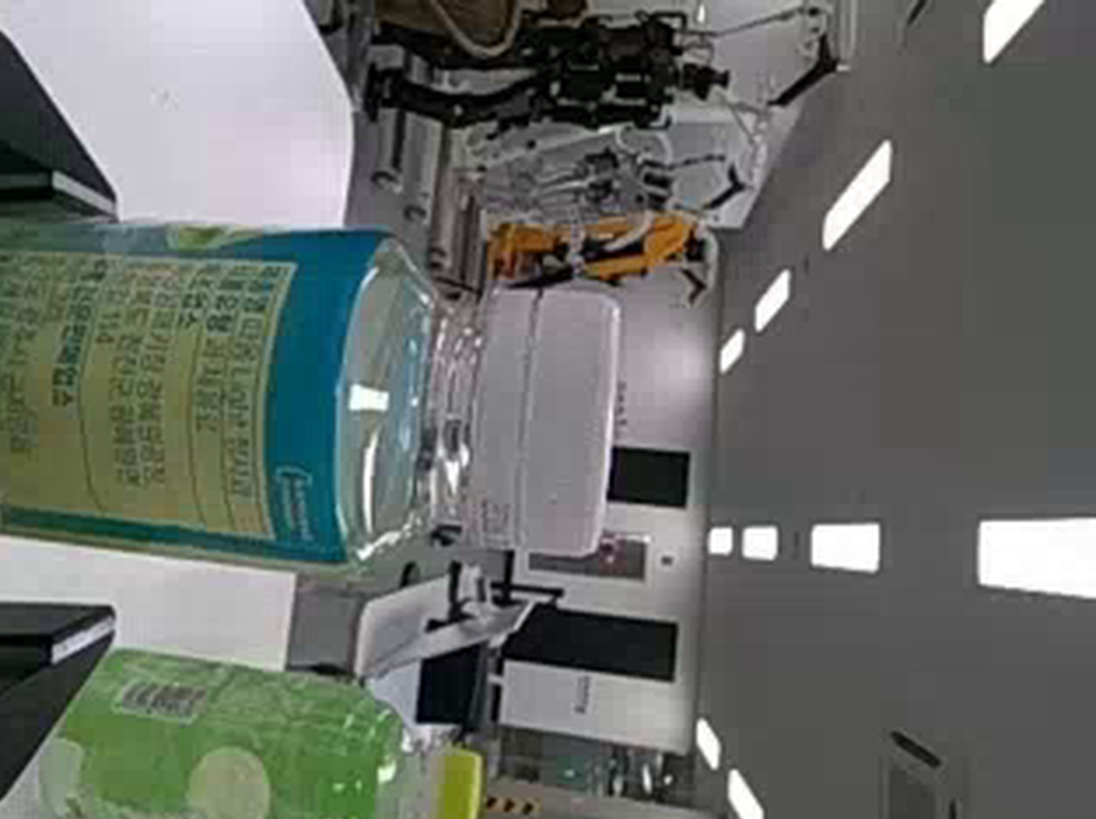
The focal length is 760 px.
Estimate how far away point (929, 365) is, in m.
3.995
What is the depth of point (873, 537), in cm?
447.4
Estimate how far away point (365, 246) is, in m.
0.110
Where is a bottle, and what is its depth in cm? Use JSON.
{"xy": [162, 390], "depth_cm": 10.2}
